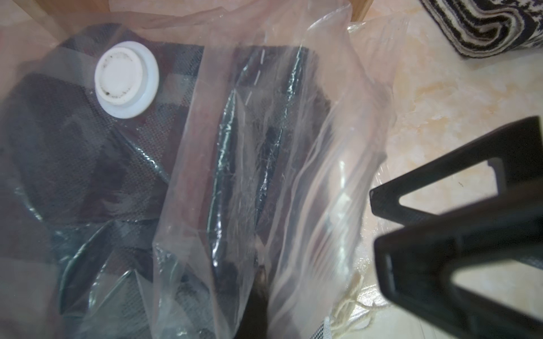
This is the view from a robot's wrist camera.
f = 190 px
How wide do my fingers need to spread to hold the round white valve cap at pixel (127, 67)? 4.2cm
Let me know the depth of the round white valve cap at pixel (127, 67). 12.2cm
